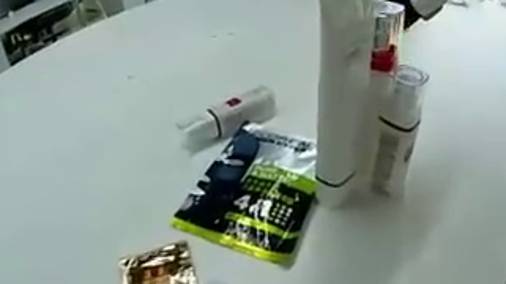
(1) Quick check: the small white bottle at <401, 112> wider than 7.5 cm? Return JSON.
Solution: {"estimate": false}
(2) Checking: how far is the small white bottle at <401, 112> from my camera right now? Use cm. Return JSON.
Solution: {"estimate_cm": 24.0}
